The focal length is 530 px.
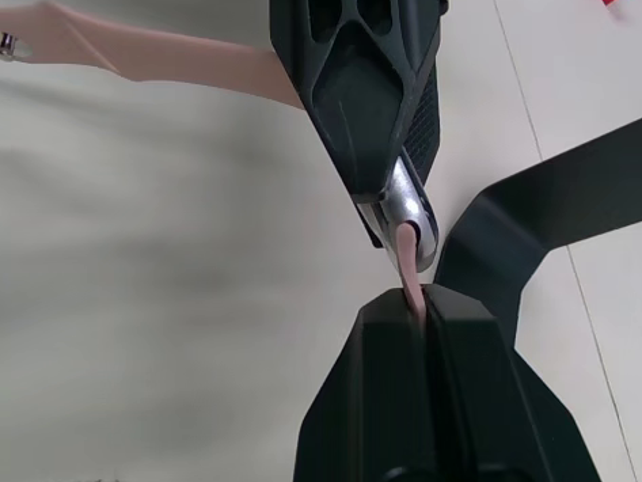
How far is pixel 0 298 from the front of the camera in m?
0.139

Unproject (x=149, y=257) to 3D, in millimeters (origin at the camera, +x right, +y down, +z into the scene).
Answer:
(-51, 5, 163)

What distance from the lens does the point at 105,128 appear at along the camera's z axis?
169mm

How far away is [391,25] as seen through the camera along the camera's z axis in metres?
0.089

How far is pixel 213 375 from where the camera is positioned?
162mm

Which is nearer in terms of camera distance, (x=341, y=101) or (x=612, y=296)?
(x=341, y=101)

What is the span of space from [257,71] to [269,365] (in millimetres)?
99

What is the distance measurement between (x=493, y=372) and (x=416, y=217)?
0.117 feet

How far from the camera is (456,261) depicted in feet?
0.779

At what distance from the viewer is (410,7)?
0.288 ft

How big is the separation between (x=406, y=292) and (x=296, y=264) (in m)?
0.109

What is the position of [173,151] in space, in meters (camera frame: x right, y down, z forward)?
(-0.048, -0.029, 0.180)

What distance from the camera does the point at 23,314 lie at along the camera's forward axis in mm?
140

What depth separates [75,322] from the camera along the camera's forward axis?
146 millimetres

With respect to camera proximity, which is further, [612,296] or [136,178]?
[612,296]

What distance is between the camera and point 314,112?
92 millimetres

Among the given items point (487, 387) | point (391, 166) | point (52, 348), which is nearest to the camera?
point (487, 387)

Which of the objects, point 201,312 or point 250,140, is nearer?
point 201,312

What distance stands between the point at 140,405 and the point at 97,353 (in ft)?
0.059

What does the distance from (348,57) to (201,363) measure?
0.105 m

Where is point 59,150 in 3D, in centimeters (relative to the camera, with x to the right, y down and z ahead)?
(-7.5, -2.6, 15.9)

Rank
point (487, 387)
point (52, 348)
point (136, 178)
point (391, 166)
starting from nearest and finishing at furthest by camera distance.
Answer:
point (487, 387) < point (391, 166) < point (52, 348) < point (136, 178)
